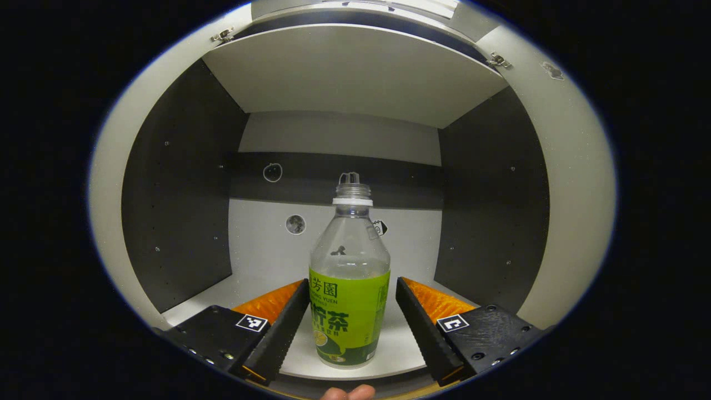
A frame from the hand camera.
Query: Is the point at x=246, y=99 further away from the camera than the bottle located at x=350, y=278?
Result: yes
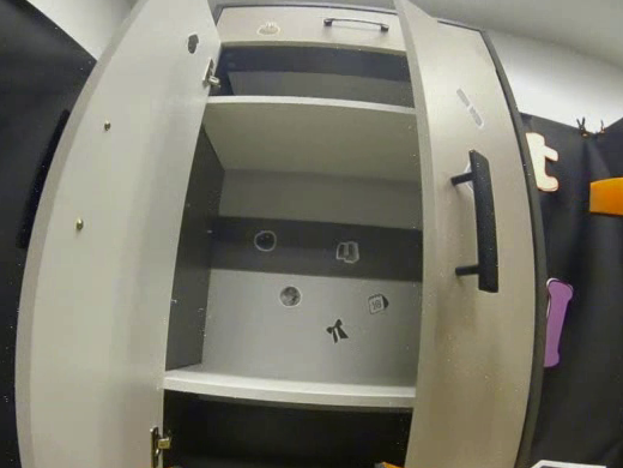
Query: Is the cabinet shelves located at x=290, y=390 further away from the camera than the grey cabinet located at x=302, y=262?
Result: no
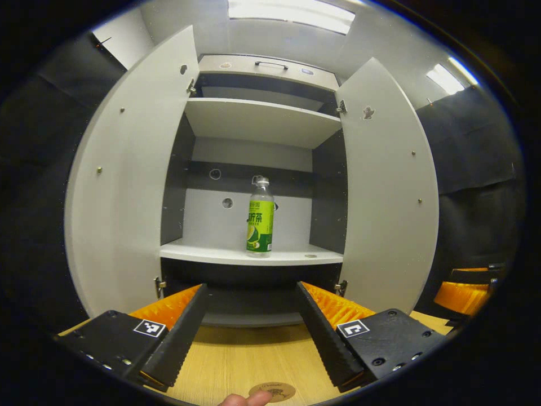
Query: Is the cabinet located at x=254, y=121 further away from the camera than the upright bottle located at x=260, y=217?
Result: yes
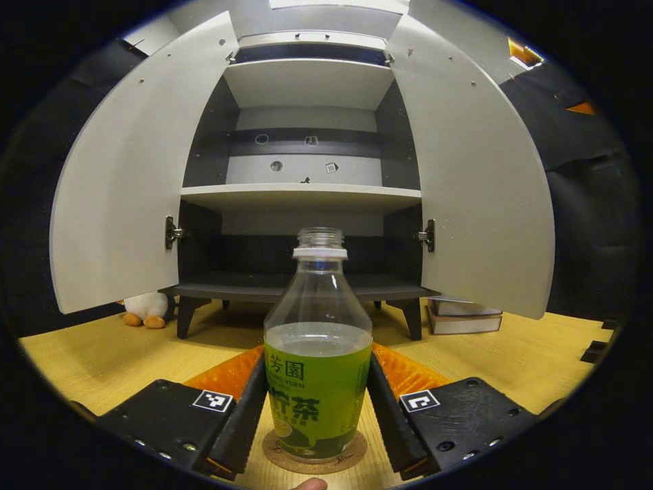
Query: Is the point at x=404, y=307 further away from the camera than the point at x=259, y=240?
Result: no
